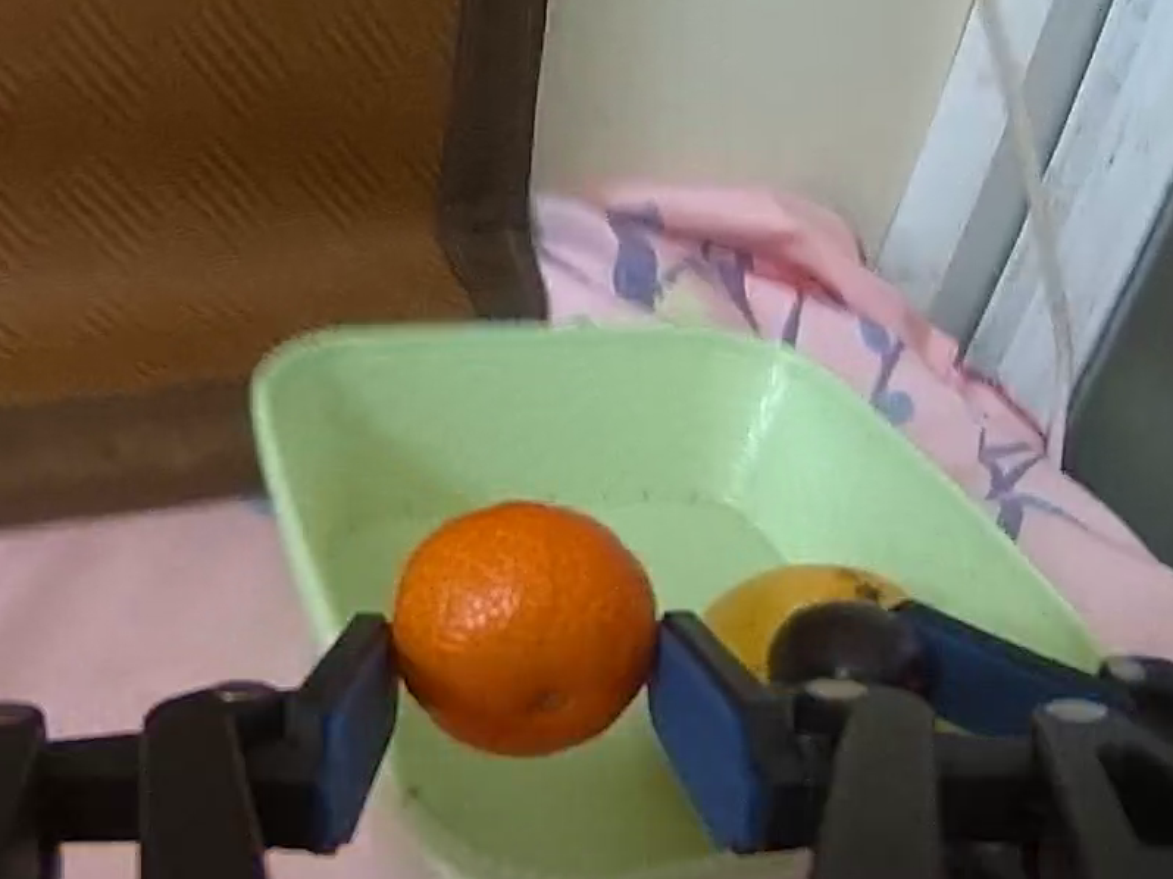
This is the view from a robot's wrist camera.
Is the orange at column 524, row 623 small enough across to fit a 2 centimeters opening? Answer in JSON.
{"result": false}
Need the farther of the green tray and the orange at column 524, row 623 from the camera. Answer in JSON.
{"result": "green tray"}
